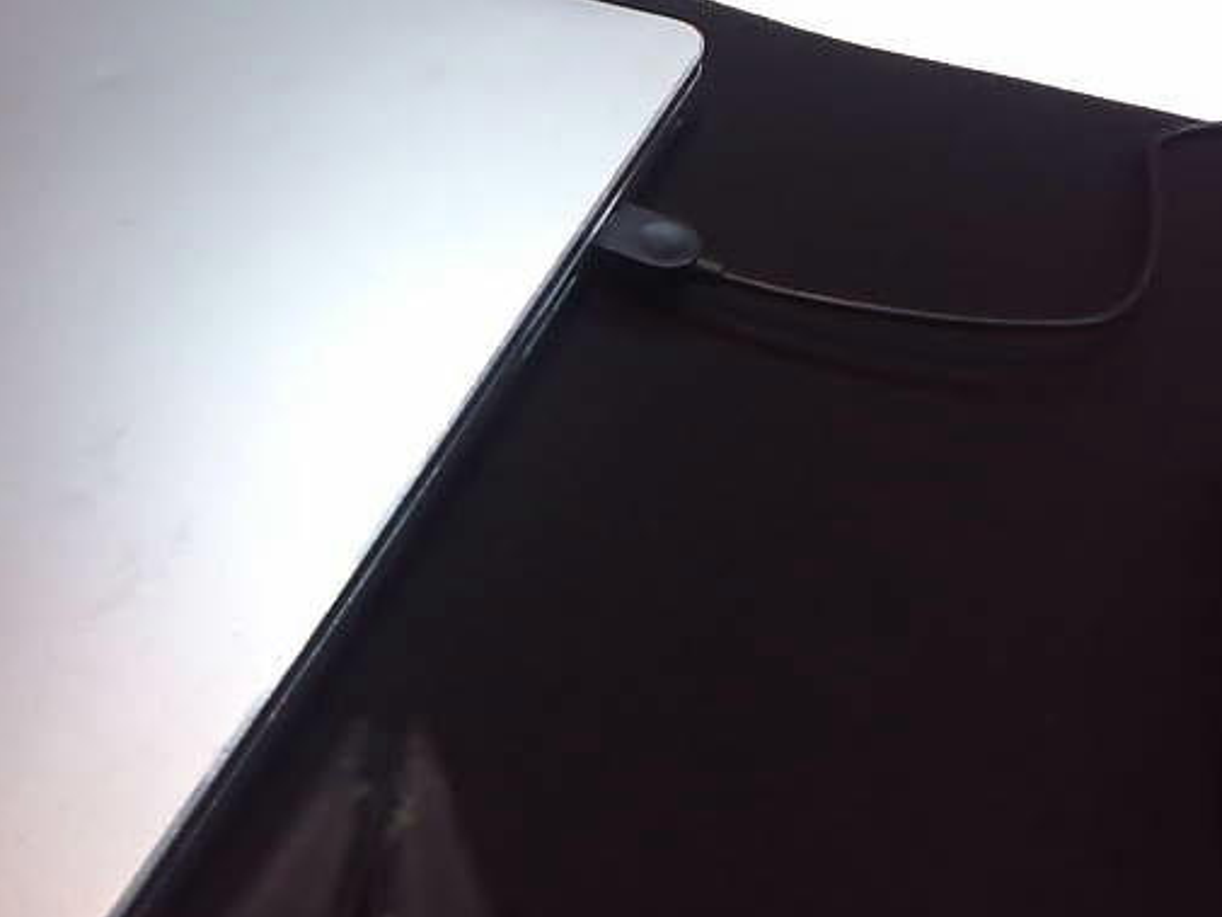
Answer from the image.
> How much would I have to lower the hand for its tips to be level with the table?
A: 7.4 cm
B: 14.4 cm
A
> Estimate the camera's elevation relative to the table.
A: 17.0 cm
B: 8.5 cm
A
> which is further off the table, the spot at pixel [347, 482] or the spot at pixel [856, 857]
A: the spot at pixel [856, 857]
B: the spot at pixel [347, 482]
B
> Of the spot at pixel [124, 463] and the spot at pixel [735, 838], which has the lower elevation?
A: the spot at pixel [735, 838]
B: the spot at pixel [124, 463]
A
